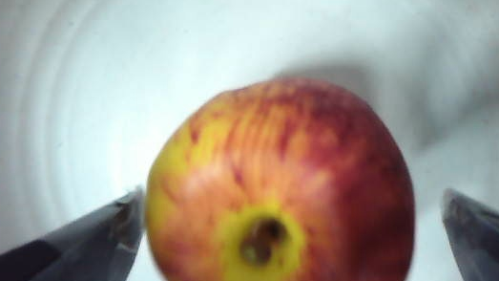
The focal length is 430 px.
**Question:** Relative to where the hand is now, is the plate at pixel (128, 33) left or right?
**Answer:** left

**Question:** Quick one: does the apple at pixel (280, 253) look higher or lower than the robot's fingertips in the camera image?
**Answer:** lower

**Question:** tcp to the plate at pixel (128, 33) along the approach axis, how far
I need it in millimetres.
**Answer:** around 44 millimetres

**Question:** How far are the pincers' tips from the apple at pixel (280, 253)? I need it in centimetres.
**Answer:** around 3.8 centimetres

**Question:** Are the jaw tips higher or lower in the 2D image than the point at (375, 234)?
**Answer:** higher

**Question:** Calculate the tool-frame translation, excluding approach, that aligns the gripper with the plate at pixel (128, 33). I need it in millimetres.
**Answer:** left by 62 millimetres / up by 44 millimetres

